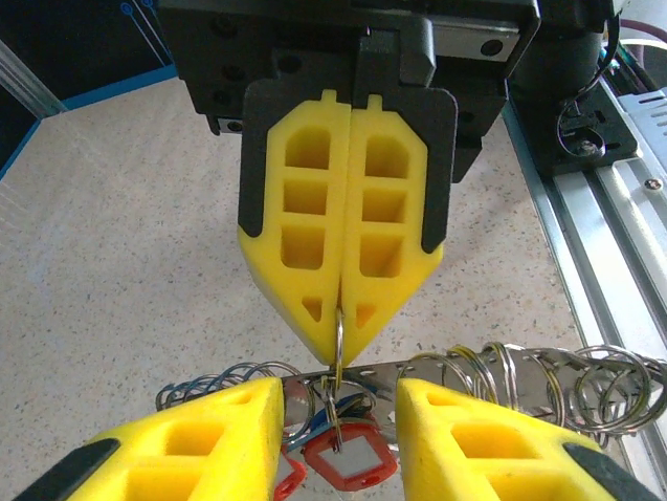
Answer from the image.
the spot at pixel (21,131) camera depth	70.5 cm.
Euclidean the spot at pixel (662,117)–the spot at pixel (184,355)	42.2 cm.
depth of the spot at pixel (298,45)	10.4 cm.
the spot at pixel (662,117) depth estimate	31.5 cm.
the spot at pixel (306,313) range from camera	9.7 cm.
